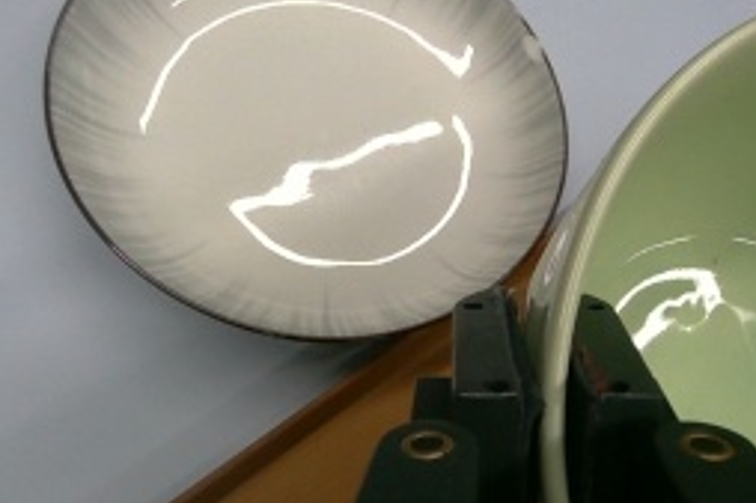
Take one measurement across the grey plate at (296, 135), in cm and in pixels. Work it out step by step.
Real size ≈ 17.7 cm
Edge pixels: (52, 147), (567, 147)
Apparent size = 567 - 52 = 515 px
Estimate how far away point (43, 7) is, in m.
0.243
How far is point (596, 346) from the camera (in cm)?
9.0
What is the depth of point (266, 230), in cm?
23.5
